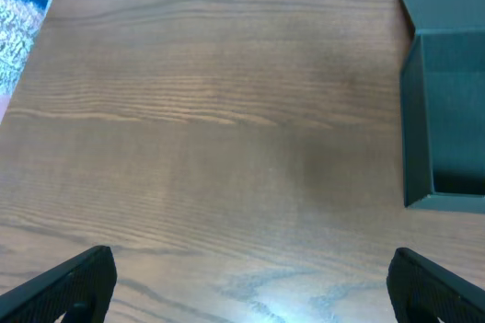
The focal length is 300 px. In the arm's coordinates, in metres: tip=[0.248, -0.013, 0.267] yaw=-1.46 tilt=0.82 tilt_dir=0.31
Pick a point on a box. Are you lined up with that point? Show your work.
Box: at (470, 77)
Where the gripper would land, going straight down: (296, 263)
Error right in the image ~ 0.229 m
Error up in the image ~ 0.221 m
Image right, in the arm's axes = (cos(yaw), sin(yaw)) = (cos(-1.46), sin(-1.46)) = (0.111, -0.994)
Image up, in the arm's axes = (-sin(yaw), cos(yaw)) = (0.994, 0.111)
Move = error right * image right + error up * image up = 0.229 * (0.111, -0.994) + 0.221 * (0.994, 0.111) = (0.245, -0.203) m
Goal = tip + move = (0.248, -0.013) + (0.245, -0.203) = (0.493, -0.216) m
Length of the move = sqrt(0.245**2 + (-0.203)**2) = 0.318 m
Lined up (within 0.02 m)? 0.318 >= 0.02, so no
